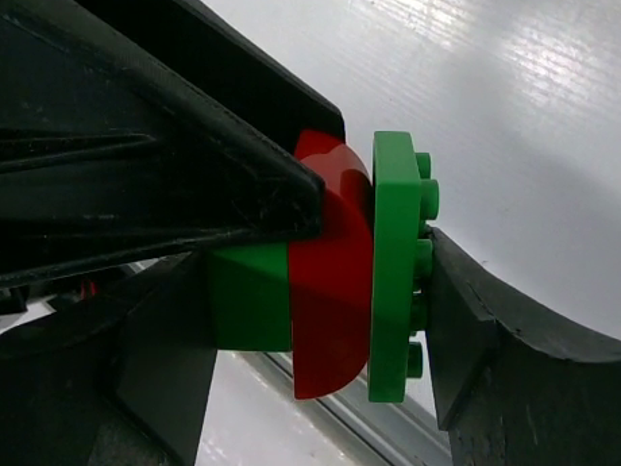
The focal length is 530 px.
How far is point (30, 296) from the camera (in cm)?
44.0
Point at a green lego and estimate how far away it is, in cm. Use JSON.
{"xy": [405, 188], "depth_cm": 11.2}
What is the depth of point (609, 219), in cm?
29.0
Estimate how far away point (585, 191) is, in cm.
29.4
